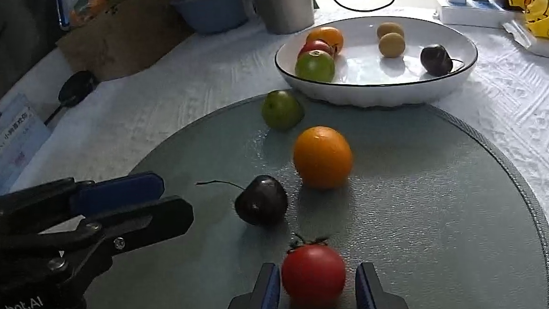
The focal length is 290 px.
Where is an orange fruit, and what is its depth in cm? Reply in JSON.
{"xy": [322, 155], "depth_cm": 14.9}
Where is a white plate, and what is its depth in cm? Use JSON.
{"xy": [414, 84], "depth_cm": 16.5}
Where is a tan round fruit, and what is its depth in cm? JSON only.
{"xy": [390, 44], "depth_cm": 23.5}
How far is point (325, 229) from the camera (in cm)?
15.1
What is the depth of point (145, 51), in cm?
37.9
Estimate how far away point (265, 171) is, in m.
0.187
